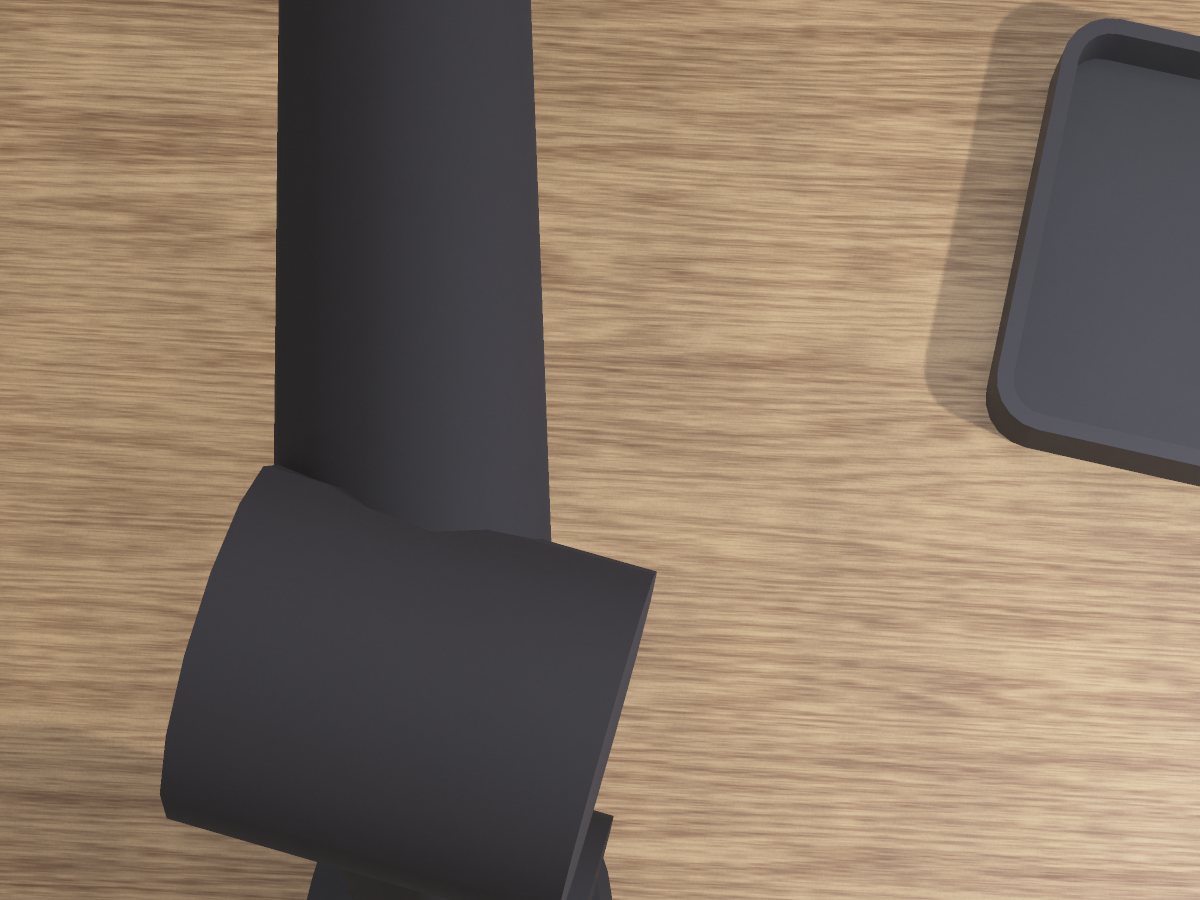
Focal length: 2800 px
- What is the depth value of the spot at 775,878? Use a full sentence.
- From the look of it, the spot at 775,878 is 95.6 cm from the camera.
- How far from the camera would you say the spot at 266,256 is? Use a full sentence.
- Along the camera's viewing axis, the spot at 266,256 is 100.2 cm out.
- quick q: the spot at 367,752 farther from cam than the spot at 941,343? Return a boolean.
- false
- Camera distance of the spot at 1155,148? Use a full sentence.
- The distance between the lens and the spot at 1155,148 is 100.8 cm.
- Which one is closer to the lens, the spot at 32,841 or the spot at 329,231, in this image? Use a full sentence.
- Checking the spot at 32,841 against the spot at 329,231, the one with less depth is the spot at 329,231.
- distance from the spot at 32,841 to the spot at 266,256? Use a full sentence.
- As the crow flies, the spot at 32,841 to the spot at 266,256 is 22.1 cm.
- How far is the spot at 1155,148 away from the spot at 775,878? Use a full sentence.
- Going straight from the spot at 1155,148 to the spot at 775,878 covers 29.5 cm.
